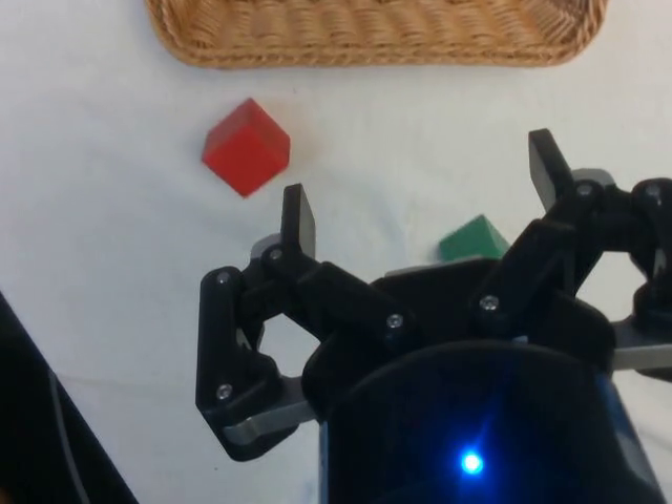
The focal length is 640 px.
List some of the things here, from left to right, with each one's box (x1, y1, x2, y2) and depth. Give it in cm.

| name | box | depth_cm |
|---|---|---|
| brown wicker basket | [146, 0, 608, 68] | 43.7 |
| red cube | [202, 99, 290, 196] | 48.8 |
| green block | [439, 215, 509, 261] | 57.1 |

